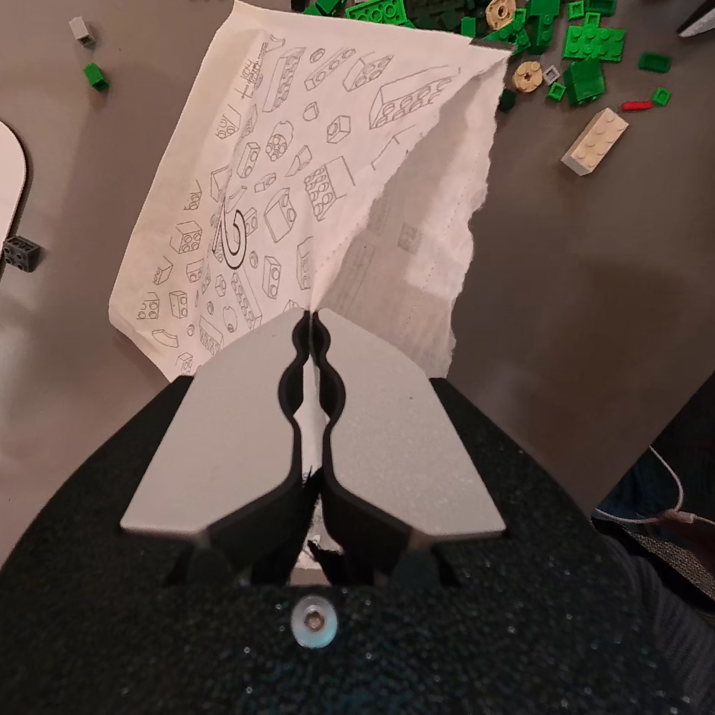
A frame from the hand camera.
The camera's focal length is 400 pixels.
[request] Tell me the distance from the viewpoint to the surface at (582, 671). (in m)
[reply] That's 0.05 meters.
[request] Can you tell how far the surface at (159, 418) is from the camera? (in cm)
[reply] Approximately 8 centimeters.
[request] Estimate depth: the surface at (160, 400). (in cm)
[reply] Roughly 8 centimeters from the viewpoint.
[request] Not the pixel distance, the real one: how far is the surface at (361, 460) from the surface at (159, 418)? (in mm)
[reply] roughly 42 millimeters
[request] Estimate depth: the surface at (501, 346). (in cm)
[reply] 28 centimeters or so.
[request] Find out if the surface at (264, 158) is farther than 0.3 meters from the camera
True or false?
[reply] false
